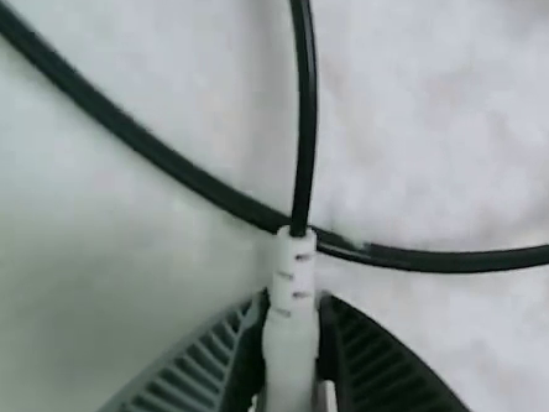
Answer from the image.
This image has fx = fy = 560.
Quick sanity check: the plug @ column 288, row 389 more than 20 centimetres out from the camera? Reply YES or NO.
NO
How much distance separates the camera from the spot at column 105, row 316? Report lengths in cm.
12.6
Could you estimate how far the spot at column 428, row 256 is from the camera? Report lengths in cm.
11.2
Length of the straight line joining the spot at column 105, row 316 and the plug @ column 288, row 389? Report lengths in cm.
4.4
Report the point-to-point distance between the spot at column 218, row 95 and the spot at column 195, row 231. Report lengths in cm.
2.9
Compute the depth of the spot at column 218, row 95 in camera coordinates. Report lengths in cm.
10.4
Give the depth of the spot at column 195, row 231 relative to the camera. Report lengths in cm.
11.7
